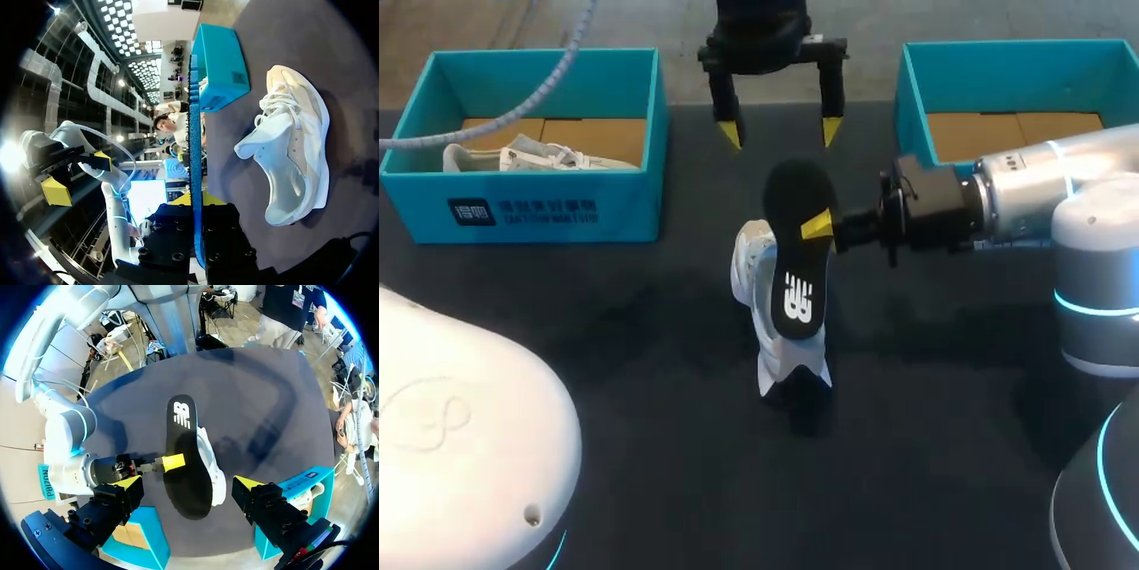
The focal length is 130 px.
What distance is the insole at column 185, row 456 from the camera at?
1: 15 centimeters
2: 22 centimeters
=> 2
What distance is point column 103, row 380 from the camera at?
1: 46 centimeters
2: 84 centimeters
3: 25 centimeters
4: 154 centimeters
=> 4
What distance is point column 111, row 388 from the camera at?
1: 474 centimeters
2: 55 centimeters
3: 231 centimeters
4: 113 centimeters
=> 2
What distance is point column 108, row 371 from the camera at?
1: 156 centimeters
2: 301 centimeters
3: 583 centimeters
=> 1
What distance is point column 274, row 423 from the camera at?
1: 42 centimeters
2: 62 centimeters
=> 1
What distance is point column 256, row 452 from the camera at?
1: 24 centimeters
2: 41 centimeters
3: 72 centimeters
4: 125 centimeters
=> 2
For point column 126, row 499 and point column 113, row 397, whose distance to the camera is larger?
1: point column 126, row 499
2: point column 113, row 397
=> 2
